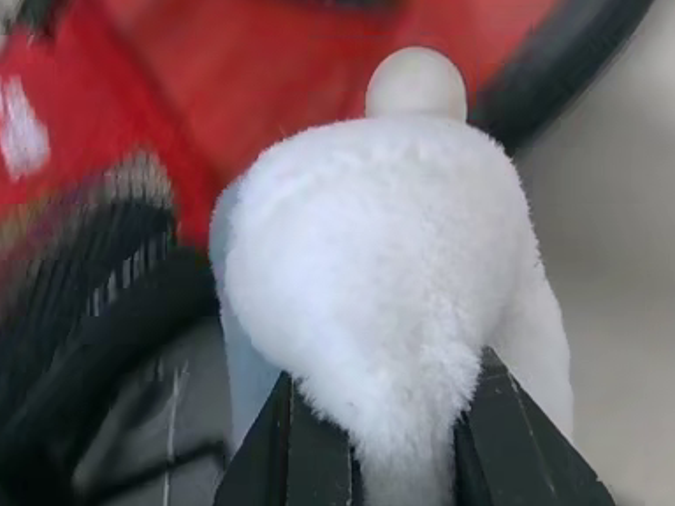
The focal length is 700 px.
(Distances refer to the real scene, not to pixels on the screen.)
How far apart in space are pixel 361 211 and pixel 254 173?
0.016 m

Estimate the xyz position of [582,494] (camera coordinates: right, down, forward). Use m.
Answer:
(0.023, 0.022, 0.064)

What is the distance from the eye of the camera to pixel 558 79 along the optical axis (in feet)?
0.528

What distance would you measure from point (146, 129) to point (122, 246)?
0.032m

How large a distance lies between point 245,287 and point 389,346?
0.060ft

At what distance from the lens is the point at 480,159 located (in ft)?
0.266

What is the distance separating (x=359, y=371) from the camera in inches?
2.67

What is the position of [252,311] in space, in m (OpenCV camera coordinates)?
(-0.009, 0.007, 0.076)

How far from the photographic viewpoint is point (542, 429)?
0.227 feet

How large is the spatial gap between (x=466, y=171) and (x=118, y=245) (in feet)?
0.403

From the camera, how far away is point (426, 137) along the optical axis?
79 mm

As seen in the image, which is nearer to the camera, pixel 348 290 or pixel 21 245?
pixel 348 290

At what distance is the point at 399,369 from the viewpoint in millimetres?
68

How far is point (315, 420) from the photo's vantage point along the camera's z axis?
69 millimetres

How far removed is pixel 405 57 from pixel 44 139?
0.430ft

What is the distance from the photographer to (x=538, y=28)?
0.163 m

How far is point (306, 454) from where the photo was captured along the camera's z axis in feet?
0.213

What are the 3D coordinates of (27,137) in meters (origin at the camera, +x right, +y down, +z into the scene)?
(-0.091, -0.034, 0.199)

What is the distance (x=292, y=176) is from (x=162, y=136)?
0.113 m
